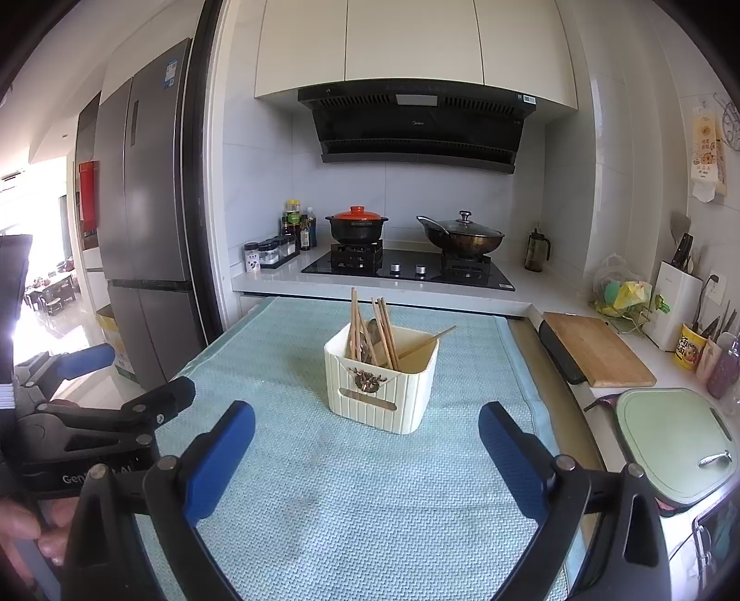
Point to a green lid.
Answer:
(671, 439)

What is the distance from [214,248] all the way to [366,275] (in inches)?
21.38

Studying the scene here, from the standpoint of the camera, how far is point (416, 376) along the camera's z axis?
378mm

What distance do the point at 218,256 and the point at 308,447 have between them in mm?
759

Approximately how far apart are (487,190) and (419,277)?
0.65 meters

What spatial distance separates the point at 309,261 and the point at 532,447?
1.13 m

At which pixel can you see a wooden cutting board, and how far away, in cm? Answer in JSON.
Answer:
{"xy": [597, 349], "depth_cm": 49.1}

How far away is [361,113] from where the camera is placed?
0.96 meters

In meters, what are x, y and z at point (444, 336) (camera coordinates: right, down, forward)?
(0.205, 0.045, 0.725)

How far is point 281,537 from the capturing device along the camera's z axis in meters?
0.26

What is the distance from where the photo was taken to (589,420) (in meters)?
0.38

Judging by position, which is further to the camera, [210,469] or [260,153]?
[260,153]

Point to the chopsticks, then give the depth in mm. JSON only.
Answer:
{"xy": [382, 331], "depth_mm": 496}

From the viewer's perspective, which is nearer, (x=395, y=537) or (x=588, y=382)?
(x=395, y=537)

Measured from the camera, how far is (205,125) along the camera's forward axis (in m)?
0.66

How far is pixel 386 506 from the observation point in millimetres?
317

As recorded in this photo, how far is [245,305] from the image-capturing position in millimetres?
1019

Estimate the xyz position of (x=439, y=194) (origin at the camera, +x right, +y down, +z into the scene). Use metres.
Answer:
(0.350, -0.595, 1.236)

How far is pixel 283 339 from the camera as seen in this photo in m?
0.70
